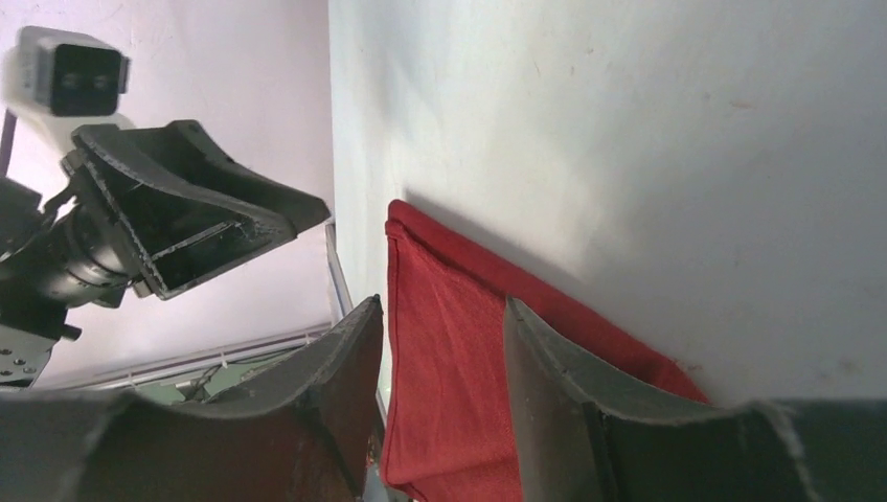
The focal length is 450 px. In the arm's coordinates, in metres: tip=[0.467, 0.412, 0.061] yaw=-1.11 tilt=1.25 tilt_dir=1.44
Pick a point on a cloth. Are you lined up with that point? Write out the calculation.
Cloth: at (448, 452)
Where the gripper would land if lowered vertically: (543, 284)
Gap right in the picture ~ -0.071 m
Gap up in the picture ~ -0.136 m
Picture right, in the arm's axes = (cos(yaw), sin(yaw)) = (cos(-1.11), sin(-1.11)) = (0.445, -0.896)
Picture up, in the arm's axes = (-sin(yaw), cos(yaw)) = (0.896, 0.445)
Move = gap right * picture right + gap up * picture up = -0.071 * (0.445, -0.896) + (-0.136) * (0.896, 0.445) = (-0.153, 0.003) m
Goal = tip + move = (0.467, 0.412) + (-0.153, 0.003) = (0.314, 0.415) m
Length of the move = sqrt((-0.153)**2 + 0.003**2) = 0.153 m
Lined up (within 0.02 m)? 0.153 >= 0.02, so no
